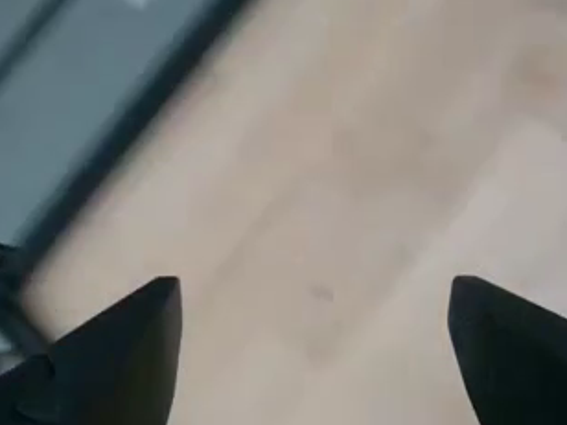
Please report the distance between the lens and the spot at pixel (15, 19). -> It's 1.792 meters away.
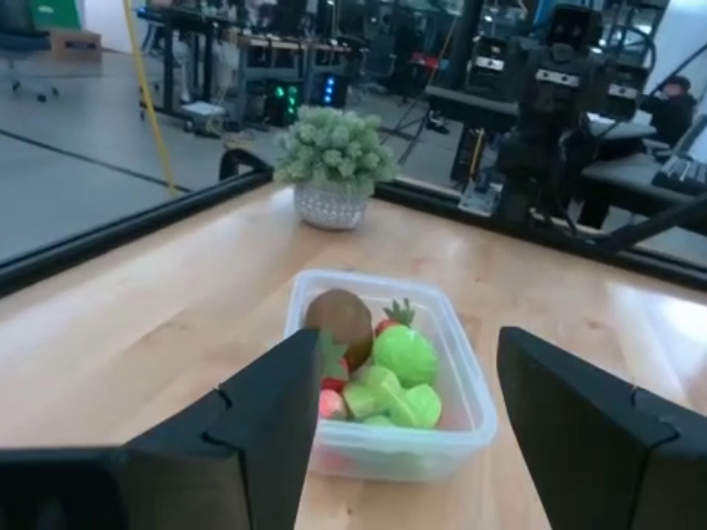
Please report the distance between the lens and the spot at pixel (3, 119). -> It's 3.288 meters away.
